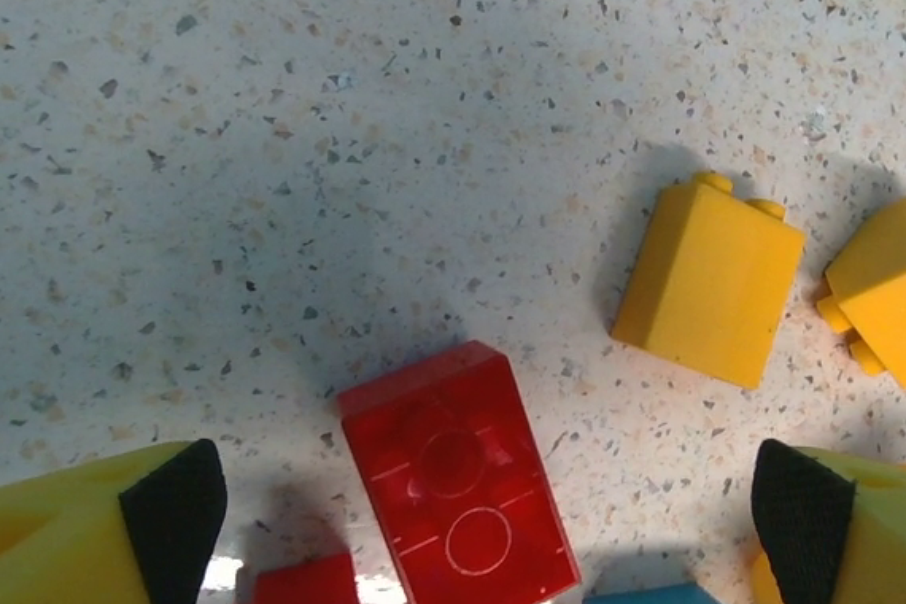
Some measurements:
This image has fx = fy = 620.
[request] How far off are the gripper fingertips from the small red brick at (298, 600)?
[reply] 5.3 cm.
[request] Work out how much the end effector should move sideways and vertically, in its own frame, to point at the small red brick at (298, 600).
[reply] 3.6 cm left and 3.9 cm down.
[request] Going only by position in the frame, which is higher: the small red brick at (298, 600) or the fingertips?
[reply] The fingertips.
